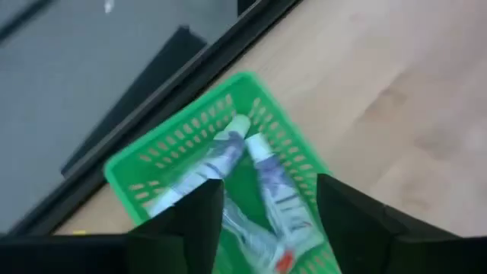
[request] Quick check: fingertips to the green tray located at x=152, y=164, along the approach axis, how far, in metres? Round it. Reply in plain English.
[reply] In the gripper's forward direction, the gap from the tips to the green tray located at x=152, y=164 measures 0.06 metres.
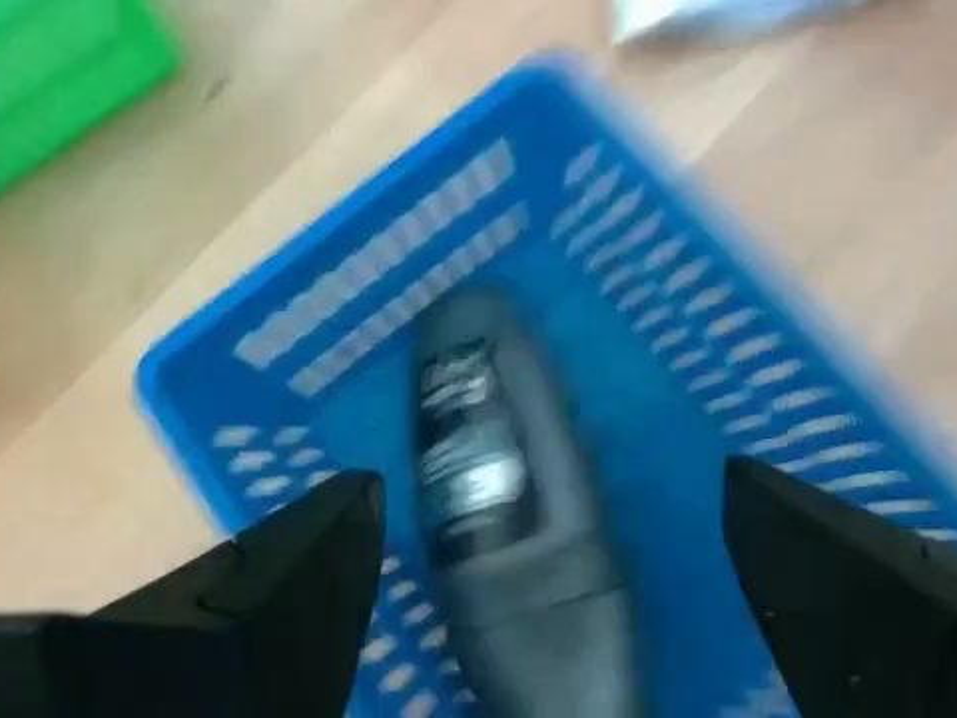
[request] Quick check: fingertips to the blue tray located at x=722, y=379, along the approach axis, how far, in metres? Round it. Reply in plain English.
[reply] In the gripper's forward direction, the gap from the tips to the blue tray located at x=722, y=379 measures 0.05 metres.
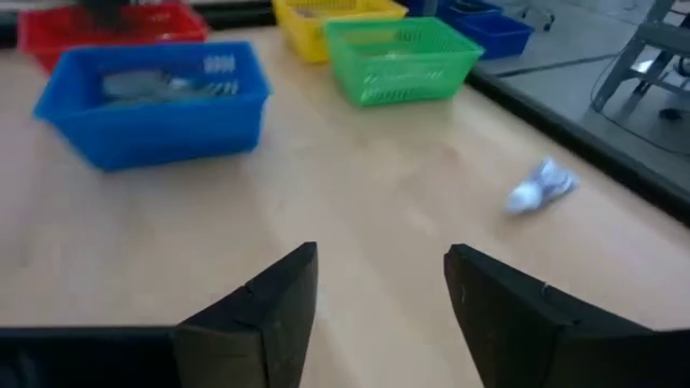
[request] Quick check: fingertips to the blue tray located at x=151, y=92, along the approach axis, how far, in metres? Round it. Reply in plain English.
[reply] In the gripper's forward direction, the gap from the tips to the blue tray located at x=151, y=92 measures 0.21 metres.
